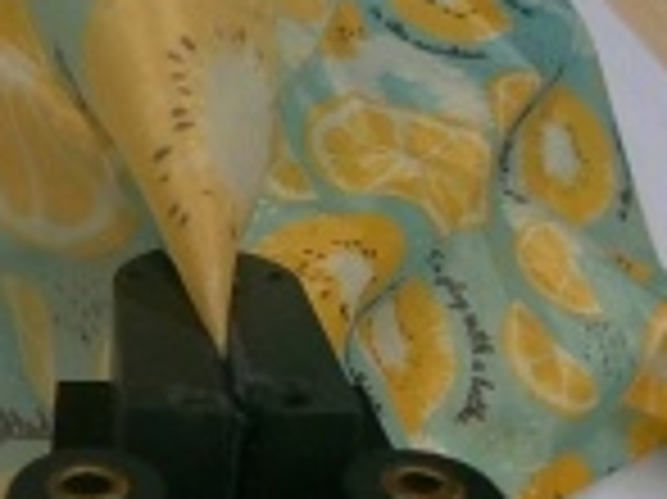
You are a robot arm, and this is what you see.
distance from camera to the spot at pixel (x=188, y=210)?

Roughly 0.095 metres.

From where this photo was taken, how far away is the spot at pixel (x=632, y=478)?

It's roughly 0.319 metres from the lens.

If I drew a straight line from the spot at pixel (x=456, y=437) to the spot at pixel (x=274, y=301), how long would it be?

0.159 metres

What's the 3D distance the spot at pixel (x=188, y=210) to the spot at pixel (x=596, y=319)?

Close to 0.195 metres.

What's farther from the viewpoint: the spot at pixel (x=596, y=319) or the spot at pixel (x=274, y=301)?

The spot at pixel (x=596, y=319) is deeper.

